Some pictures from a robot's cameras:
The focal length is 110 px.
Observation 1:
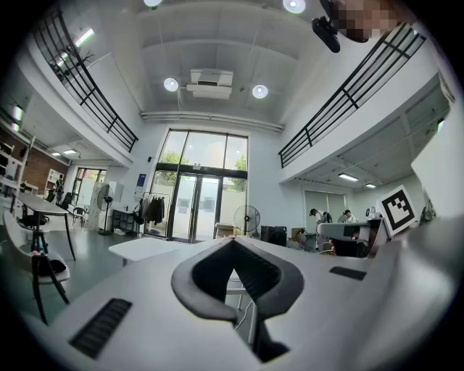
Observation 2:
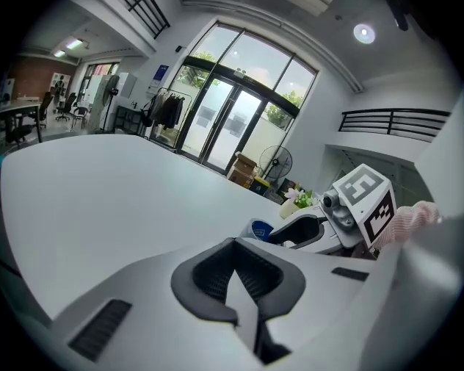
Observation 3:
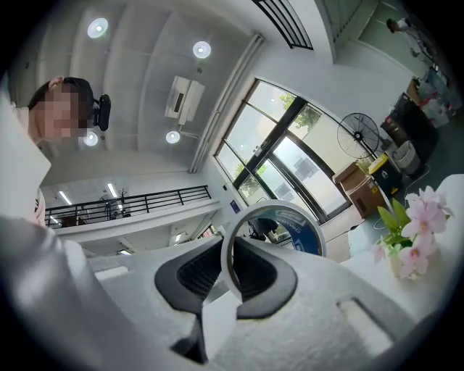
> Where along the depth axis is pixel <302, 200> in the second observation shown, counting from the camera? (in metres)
0.40
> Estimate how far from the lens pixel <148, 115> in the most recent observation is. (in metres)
3.30
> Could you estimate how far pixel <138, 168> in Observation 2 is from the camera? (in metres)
0.26
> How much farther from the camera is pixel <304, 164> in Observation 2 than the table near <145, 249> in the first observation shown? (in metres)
2.14
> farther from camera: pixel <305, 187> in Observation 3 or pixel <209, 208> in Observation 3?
pixel <209, 208> in Observation 3
